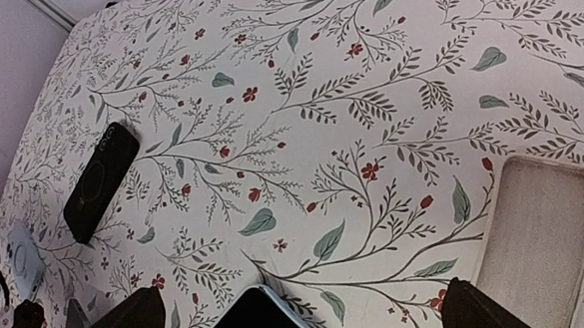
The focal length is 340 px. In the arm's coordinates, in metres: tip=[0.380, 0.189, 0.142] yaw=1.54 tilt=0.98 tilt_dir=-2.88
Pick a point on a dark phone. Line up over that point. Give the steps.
Dark phone: at (118, 147)
Going straight down, the gripper lands at: (384, 298)
Gap right in the picture ≈ -0.285 m
Gap up in the picture ≈ 0.162 m
Picture right, in the arm's axes = (cos(yaw), sin(yaw)) = (cos(1.54), sin(1.54)) = (0.031, 1.000)
Picture up, in the arm's axes = (-sin(yaw), cos(yaw)) = (-1.000, 0.031)
Move = gap right × picture right + gap up × picture up = -0.285 × (0.031, 1.000) + 0.162 × (-1.000, 0.031) = (-0.171, -0.280) m
Goal = tip + move = (0.380, 0.189) + (-0.171, -0.280) = (0.209, -0.091) m
Distance to move = √((-0.171)² + (-0.280)²) = 0.328 m
Lined up already (within 0.02 m)? 0.328 ≥ 0.02, so no
